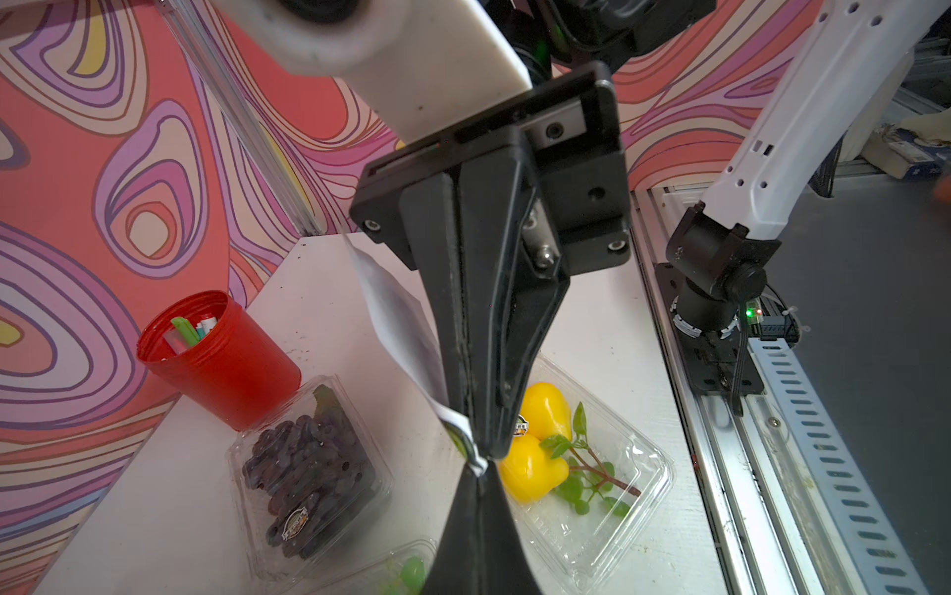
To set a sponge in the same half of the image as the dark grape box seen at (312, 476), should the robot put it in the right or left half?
left

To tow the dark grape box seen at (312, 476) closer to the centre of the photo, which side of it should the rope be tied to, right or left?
right

